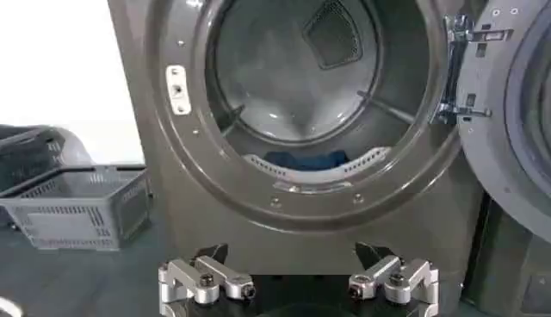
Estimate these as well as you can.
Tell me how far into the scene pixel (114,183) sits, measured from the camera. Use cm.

65.3

